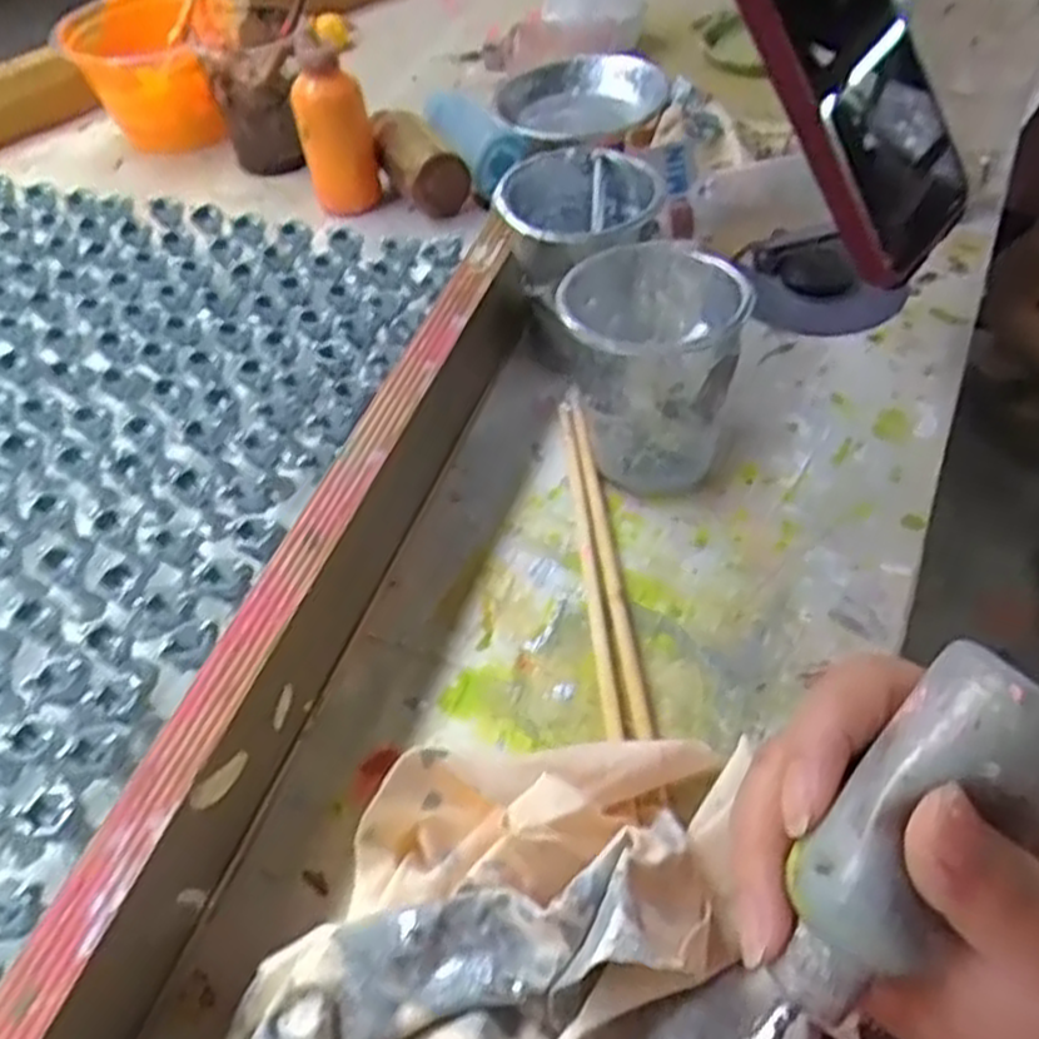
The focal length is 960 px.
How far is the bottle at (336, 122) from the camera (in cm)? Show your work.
Edge pixels: (307, 29), (357, 215)
Physical span ≈ 10.0 cm
Span in pixels = sqrt((357 - 307)^2 + (215 - 29)^2) = 193 px
Distance = focal length * physical span / span in pixels = 960 * 10.0 / 193 = 49.7 cm
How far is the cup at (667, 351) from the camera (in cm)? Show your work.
Edge pixels: (654, 240), (654, 494)
Physical span ≈ 9.5 cm
Span in pixels = 494 - 240 = 254 px
Distance = focal length * physical span / span in pixels = 960 * 9.5 / 254 = 35.9 cm
